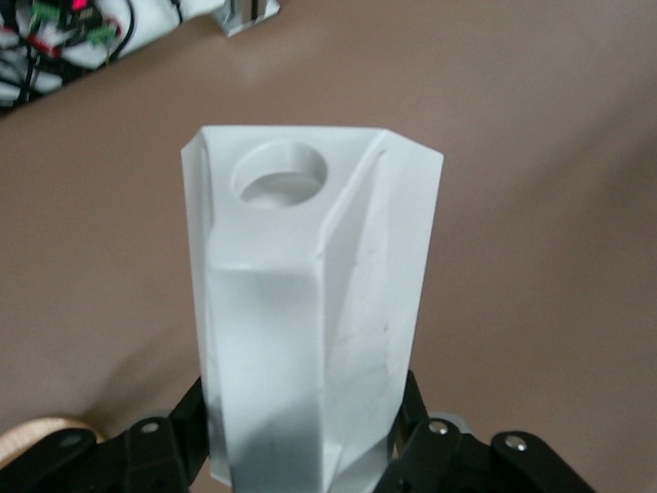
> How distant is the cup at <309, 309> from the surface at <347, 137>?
1.9 inches
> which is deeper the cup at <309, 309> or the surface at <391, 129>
the surface at <391, 129>
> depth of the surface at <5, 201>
17.1 inches
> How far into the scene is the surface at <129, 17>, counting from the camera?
18.8 inches
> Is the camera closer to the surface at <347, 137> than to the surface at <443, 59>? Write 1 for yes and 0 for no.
1
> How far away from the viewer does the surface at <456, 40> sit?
22.9 inches
